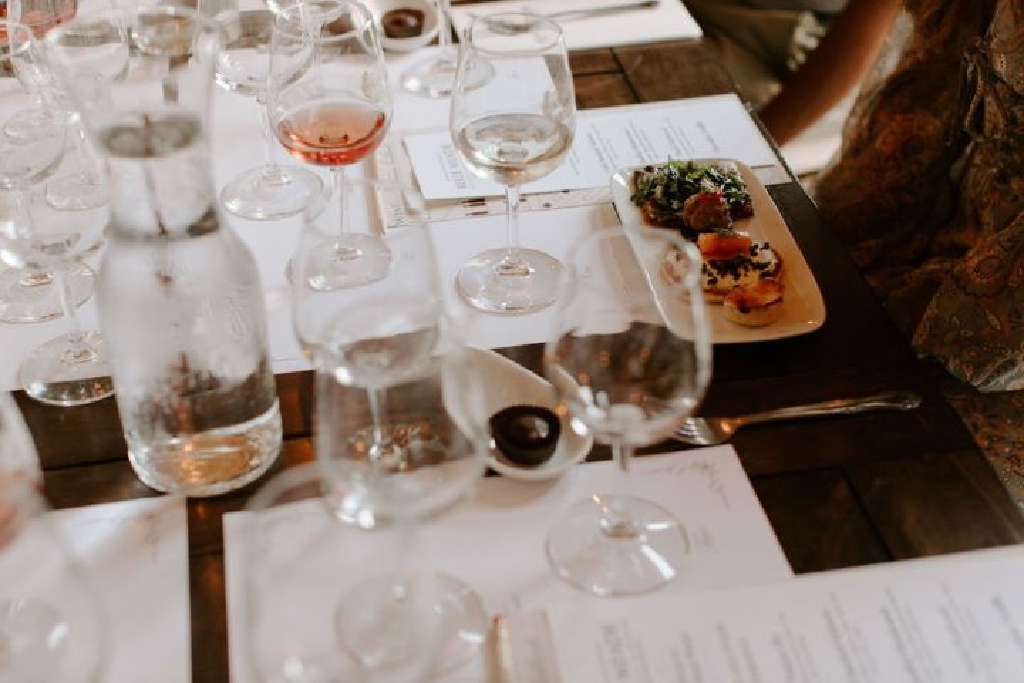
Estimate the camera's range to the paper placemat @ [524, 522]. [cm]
99.0 cm.

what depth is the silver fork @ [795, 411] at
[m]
1.059 m.

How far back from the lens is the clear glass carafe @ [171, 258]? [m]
0.950 m.

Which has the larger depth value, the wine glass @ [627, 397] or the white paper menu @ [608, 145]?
The white paper menu.

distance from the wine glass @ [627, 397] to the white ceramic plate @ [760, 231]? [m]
0.286 m.

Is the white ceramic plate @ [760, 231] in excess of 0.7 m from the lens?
Yes.

